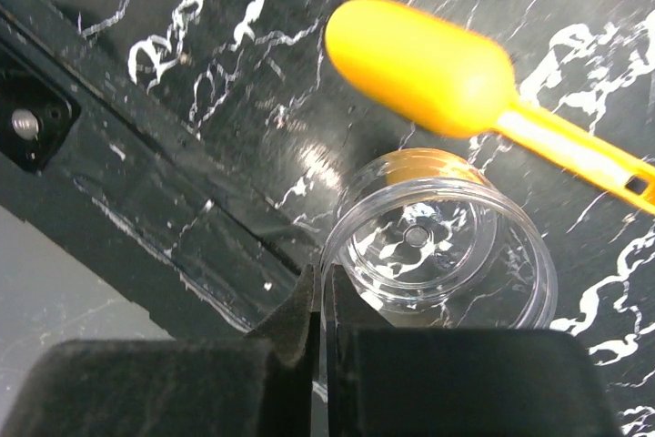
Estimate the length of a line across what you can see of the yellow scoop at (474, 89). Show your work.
Actual size ≈ 20.6 cm
Endpoints: (327, 30), (627, 152)
Size in pixels = √((627 - 327)² + (152 - 30)²) = 324 px
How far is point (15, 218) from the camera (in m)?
0.32
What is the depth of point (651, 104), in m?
0.24
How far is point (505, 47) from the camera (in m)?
0.24
